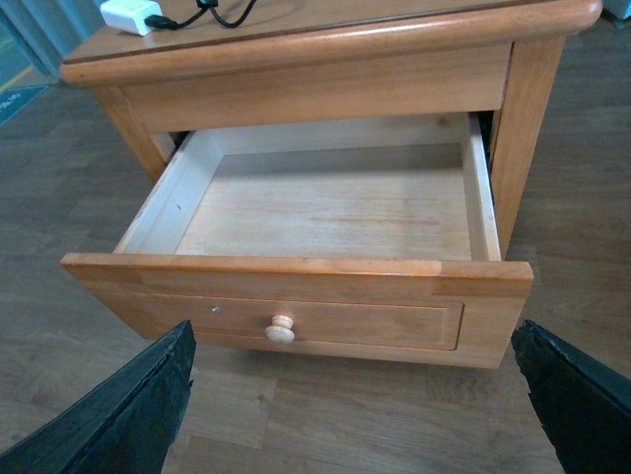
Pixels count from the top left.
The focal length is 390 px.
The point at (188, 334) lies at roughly 0.10 m from the camera.
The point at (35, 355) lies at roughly 0.79 m from the camera.
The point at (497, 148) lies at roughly 0.38 m from the camera.
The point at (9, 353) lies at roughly 0.81 m from the camera.
